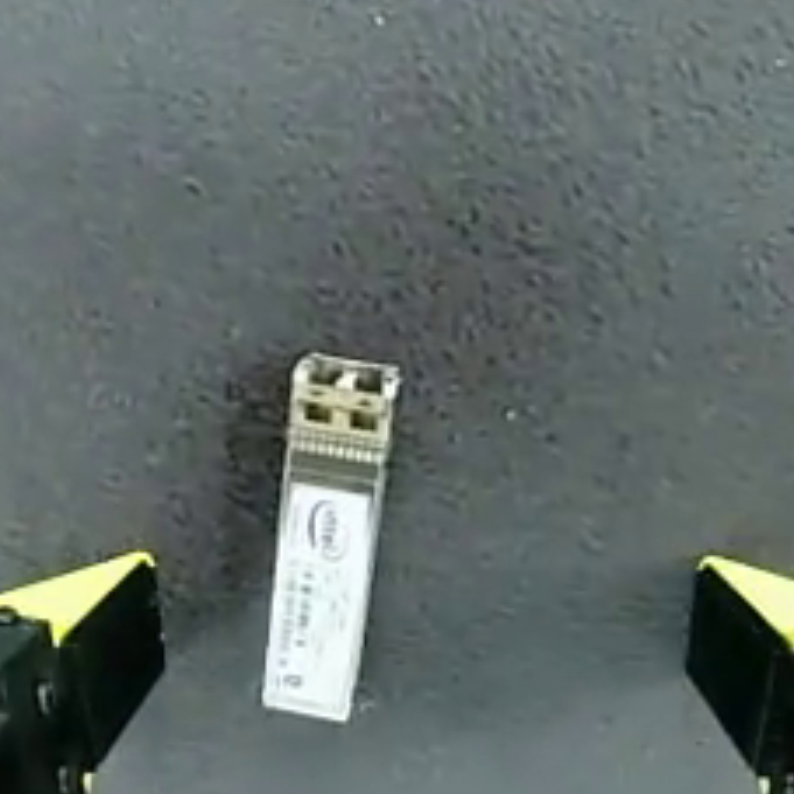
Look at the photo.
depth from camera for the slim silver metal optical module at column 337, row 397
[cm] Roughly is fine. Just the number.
10
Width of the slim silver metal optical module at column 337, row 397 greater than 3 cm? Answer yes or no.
No.
